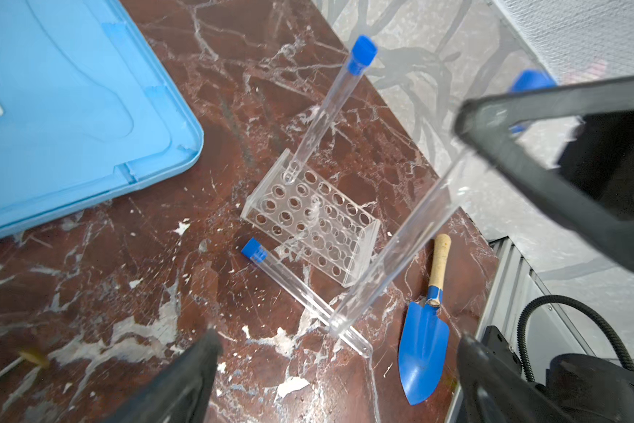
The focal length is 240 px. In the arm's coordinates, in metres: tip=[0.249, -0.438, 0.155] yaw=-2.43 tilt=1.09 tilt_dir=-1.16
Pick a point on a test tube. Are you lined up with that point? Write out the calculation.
Test tube: pixel (362, 53)
Spot straight below the gripper: (246, 360)
Gap right in the image ~ 0.008 m
Gap up in the image ~ 0.161 m
Image right, in the arm's axes = (cos(yaw), sin(yaw)) = (cos(-2.43), sin(-2.43)) = (-0.757, -0.653)
Image up, in the arm's axes = (-sin(yaw), cos(yaw)) = (0.653, -0.757)
Move = gap right * image right + gap up * image up = 0.008 * (-0.757, -0.653) + 0.161 * (0.653, -0.757) = (0.099, -0.127) m
New position = tip + move = (0.249, -0.438) + (0.099, -0.127) = (0.348, -0.565) m
Length of the move = sqrt(0.099**2 + (-0.127)**2) = 0.161 m
Lined up (within 0.02 m)? 0.161 >= 0.02, so no
